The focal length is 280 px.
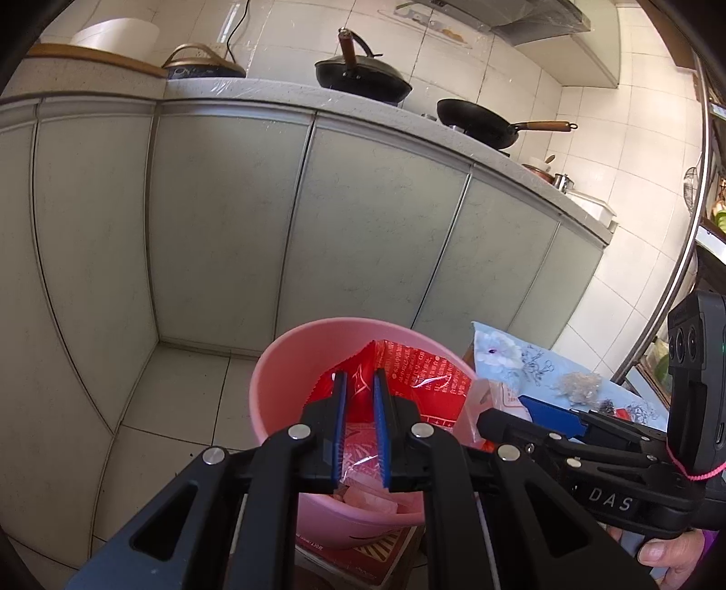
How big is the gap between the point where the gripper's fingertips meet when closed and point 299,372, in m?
0.166

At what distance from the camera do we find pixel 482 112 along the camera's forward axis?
0.660 meters

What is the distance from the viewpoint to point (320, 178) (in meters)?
0.562

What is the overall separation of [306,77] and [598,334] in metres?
1.573

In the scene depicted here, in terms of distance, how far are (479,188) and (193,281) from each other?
0.780m

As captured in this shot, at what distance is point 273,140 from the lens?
49.7 cm

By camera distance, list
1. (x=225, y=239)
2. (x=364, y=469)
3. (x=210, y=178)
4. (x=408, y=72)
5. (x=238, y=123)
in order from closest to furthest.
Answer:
(x=364, y=469) < (x=238, y=123) < (x=210, y=178) < (x=225, y=239) < (x=408, y=72)

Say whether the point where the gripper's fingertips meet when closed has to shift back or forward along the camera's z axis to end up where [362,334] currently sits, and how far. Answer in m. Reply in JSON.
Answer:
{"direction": "forward", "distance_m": 0.184}

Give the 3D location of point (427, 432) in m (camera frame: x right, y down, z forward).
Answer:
(0.020, 0.037, 0.076)

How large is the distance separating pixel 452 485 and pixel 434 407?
3.48 inches

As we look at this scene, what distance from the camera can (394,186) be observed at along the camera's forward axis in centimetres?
59.9

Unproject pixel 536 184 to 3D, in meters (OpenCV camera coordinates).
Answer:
(0.496, -0.351, 0.622)

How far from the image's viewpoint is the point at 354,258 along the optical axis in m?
0.684

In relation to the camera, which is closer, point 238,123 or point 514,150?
point 238,123

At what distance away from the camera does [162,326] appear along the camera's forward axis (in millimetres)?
686

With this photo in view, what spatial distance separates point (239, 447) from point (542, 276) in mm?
1062

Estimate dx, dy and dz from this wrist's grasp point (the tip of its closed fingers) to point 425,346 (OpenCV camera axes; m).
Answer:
(0.073, 0.008, 0.176)

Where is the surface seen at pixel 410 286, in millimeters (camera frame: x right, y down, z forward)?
(136, -61, 758)

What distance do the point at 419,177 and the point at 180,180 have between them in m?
0.559

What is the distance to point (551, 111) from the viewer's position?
95.8 cm

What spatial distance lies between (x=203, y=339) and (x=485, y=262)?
2.839ft

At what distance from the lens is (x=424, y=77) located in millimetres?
864

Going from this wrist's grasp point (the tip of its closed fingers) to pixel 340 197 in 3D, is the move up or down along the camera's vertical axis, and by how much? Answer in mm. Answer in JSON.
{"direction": "up", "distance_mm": 285}

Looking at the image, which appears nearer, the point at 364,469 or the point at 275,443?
the point at 275,443

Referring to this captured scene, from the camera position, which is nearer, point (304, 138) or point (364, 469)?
point (364, 469)

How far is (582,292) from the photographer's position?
915 mm

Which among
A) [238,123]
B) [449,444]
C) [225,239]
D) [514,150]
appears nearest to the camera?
[449,444]
